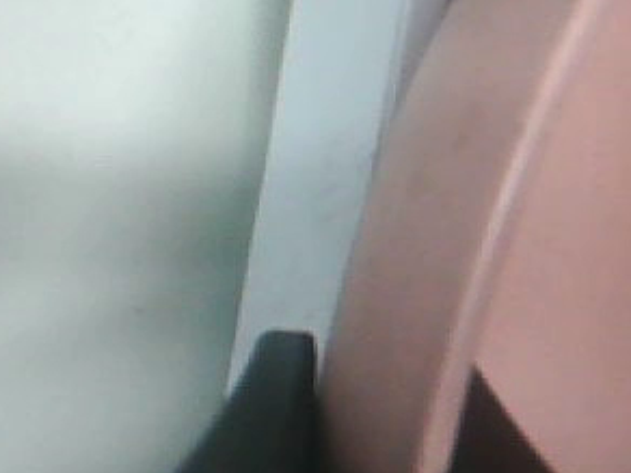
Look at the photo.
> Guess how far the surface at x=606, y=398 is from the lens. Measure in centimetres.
Around 14.5 centimetres.
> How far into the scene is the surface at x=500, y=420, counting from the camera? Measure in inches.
Around 3.8 inches.
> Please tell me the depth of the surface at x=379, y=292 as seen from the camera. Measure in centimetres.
Around 9.1 centimetres.
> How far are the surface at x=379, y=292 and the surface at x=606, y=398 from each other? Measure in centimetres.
Around 6.5 centimetres.
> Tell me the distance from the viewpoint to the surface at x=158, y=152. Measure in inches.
Around 7.0 inches.
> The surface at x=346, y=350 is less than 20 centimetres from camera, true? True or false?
True.
